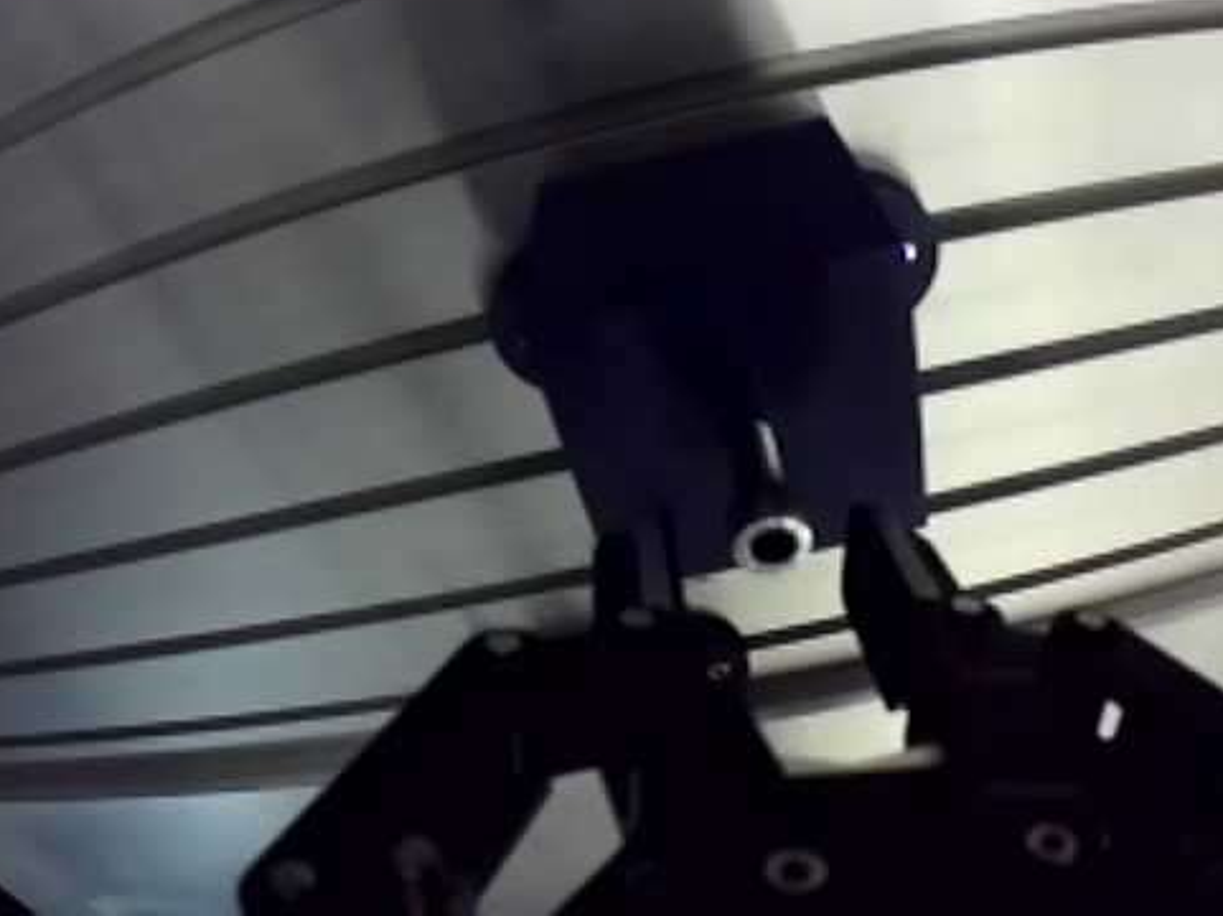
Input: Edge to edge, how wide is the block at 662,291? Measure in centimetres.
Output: 7.5
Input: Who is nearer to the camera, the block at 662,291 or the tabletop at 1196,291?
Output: block
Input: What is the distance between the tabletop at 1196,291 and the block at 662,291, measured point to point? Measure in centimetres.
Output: 18.5
